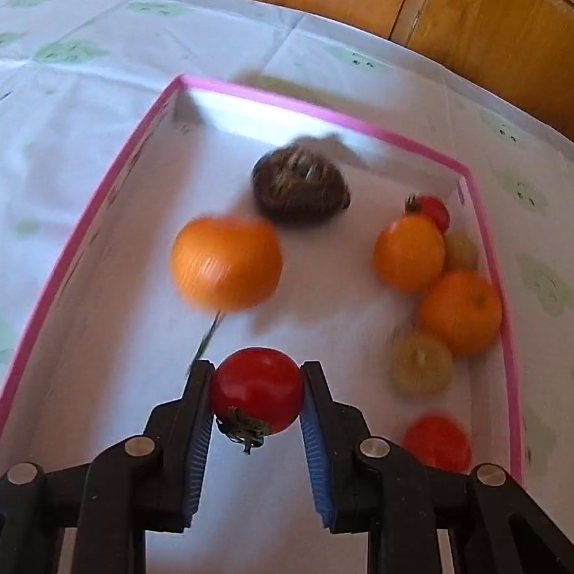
Would the tomato at 256,389 be narrow enough for fingers opened to 60 mm? Reply YES or NO.

YES.

What displacement of the box at 59,275, in camera-frame left/right, up/down and forward/back, would make it coincide with the tomato at 256,389?

70 mm right, then 30 mm down, then 25 mm back.

